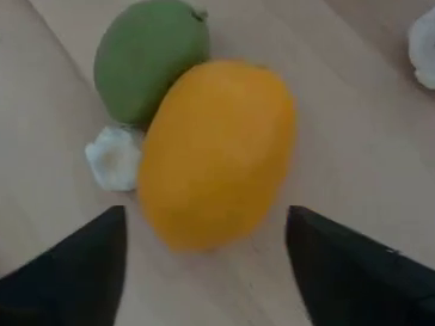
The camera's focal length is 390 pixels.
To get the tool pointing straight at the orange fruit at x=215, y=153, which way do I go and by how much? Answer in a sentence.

To face the orange fruit at x=215, y=153 head-on, the hand should translate 0.1 in to the right and 0.4 in up.

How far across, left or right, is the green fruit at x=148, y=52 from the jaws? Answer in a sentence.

The arm's lateral step to align the jaws with the green fruit at x=148, y=52 is 0.9 in to the left.

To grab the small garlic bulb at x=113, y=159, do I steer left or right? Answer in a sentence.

The small garlic bulb at x=113, y=159 is positioned to the gripper's left.

